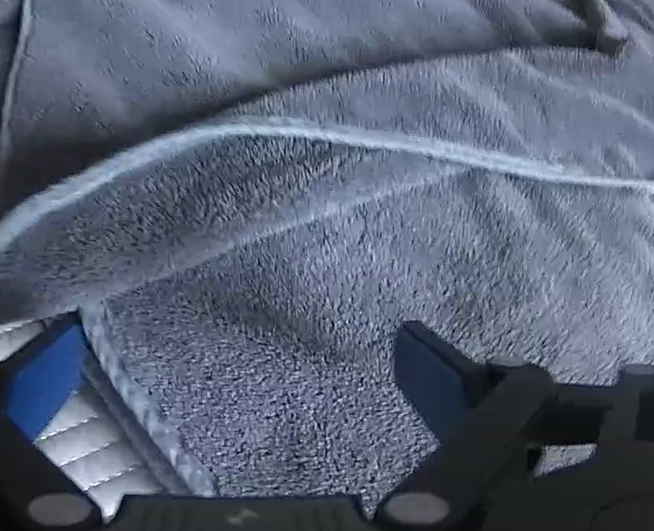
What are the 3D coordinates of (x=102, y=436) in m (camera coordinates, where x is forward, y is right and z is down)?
(0.148, -0.057, 0.046)

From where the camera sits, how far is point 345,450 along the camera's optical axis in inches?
6.43

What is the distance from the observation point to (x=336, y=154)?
209mm

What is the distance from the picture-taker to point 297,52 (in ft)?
0.850

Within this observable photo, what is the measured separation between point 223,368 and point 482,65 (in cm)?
19.0

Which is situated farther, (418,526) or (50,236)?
(50,236)

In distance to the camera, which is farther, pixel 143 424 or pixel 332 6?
pixel 332 6

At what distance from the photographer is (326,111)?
0.215 metres

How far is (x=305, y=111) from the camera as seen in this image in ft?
0.691

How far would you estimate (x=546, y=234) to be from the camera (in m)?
0.234

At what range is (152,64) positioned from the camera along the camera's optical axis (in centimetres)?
22.5

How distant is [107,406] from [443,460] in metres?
0.109

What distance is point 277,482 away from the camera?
6.11 inches

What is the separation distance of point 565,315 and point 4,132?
20.8cm

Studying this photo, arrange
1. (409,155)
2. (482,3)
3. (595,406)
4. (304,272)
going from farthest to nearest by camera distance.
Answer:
(482,3) → (409,155) → (304,272) → (595,406)

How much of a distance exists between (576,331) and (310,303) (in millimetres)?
97

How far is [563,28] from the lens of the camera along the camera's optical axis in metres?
0.363

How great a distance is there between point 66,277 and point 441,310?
11.5 cm

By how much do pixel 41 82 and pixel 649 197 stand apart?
0.293 m

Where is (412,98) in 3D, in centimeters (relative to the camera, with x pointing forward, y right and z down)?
(24.0, 3.5, -6.6)

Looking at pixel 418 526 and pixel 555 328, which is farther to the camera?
pixel 555 328

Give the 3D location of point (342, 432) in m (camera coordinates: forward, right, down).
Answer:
(0.166, 0.005, 0.047)

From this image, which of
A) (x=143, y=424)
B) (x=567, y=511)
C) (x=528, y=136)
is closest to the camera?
(x=567, y=511)
